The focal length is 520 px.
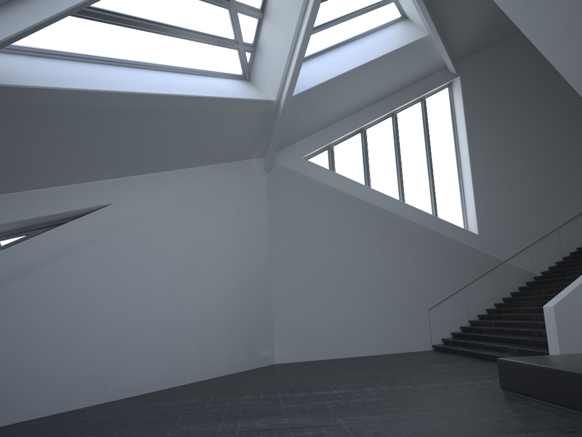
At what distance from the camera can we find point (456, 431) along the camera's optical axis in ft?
18.9

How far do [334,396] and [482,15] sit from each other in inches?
575

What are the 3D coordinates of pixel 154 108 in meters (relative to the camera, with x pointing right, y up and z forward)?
(-2.62, 2.11, 9.97)

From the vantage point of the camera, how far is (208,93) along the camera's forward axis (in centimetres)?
1134

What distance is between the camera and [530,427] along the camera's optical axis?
5.74m

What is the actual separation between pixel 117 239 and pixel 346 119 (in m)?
9.37

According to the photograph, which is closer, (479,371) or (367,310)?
(479,371)

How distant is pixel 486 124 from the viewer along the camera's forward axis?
1893 cm

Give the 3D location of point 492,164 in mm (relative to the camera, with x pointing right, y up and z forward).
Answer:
(7271, 1931, 18683)

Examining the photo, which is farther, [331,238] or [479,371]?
[331,238]

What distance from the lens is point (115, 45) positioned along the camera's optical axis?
9.69 meters

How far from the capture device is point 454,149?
19.0m

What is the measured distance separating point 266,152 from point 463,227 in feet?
26.0

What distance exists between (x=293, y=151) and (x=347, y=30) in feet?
12.9

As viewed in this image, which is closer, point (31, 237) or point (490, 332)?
point (31, 237)

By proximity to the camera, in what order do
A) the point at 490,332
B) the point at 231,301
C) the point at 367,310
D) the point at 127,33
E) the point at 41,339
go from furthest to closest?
1. the point at 367,310
2. the point at 490,332
3. the point at 231,301
4. the point at 127,33
5. the point at 41,339

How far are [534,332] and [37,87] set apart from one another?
11655 mm

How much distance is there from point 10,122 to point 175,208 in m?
4.47

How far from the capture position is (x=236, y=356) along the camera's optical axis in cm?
1296

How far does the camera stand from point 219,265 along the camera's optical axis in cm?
1281

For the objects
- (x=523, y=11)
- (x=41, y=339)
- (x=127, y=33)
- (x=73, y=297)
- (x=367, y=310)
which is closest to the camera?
(x=41, y=339)

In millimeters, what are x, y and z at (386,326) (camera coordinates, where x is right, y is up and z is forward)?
(2953, -3332, 16001)

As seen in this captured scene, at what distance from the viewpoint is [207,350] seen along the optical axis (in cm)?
1194
